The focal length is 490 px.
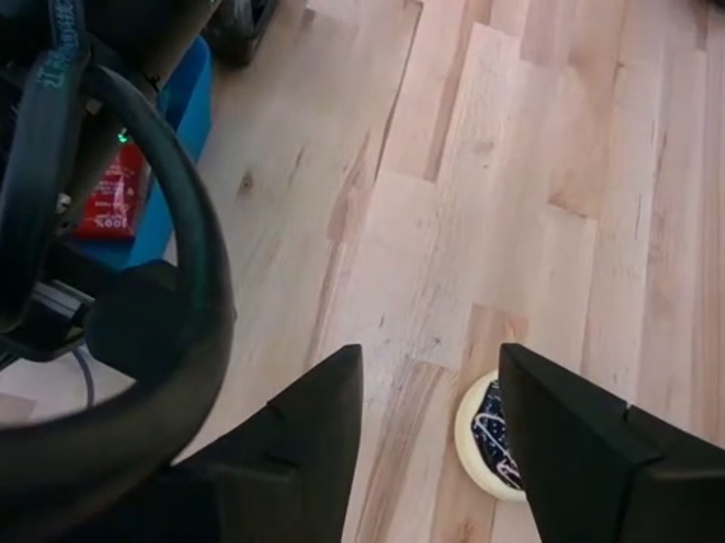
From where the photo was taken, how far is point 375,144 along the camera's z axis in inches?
14.13

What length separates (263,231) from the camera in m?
0.330

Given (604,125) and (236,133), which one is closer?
(236,133)

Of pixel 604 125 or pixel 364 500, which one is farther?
pixel 604 125

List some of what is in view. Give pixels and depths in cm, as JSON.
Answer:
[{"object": "chocolate-topped donut", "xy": [485, 438], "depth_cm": 28.7}]

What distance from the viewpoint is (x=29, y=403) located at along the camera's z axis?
285 millimetres

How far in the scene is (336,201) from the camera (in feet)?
1.125

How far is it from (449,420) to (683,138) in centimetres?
31.9

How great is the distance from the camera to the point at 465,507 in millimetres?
303

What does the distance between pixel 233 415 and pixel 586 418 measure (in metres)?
0.263

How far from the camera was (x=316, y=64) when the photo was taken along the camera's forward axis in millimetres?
368

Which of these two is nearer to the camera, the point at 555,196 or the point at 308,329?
the point at 308,329

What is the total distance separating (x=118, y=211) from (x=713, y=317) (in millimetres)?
428

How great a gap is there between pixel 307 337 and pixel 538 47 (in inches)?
12.16

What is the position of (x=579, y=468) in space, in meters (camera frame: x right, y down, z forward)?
(0.032, 0.029, 0.069)

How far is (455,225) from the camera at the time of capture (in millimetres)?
351

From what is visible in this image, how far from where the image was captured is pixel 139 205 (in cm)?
30.2

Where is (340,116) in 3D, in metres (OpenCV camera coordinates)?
(-0.015, -0.113, 0.360)
